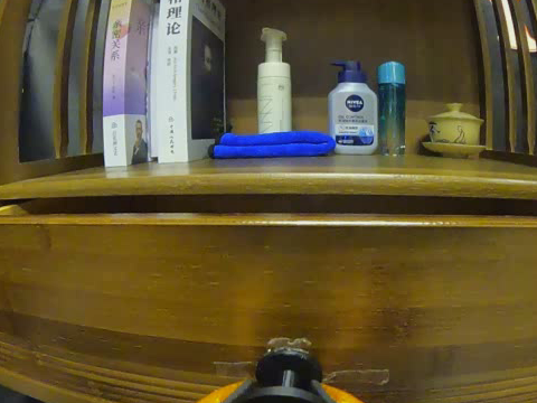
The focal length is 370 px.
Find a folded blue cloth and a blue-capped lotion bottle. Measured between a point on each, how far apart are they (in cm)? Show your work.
Folded blue cloth: at (272, 140), depth ≈ 38.9 cm
Blue-capped lotion bottle: at (354, 109), depth ≈ 41.1 cm
Difference across the image ≈ 11.1 cm
Depth difference = 41.1 - 38.9 = 2.2 cm
Straight-line distance = √(difference across the image² + depth difference²) = √(11.1² + 2.2²) = 11.3 cm
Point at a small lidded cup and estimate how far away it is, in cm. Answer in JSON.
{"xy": [454, 128], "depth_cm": 41.0}
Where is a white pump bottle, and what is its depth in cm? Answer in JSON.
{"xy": [272, 84], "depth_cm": 41.8}
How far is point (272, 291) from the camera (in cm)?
13.6
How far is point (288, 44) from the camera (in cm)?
48.7
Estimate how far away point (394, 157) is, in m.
0.417
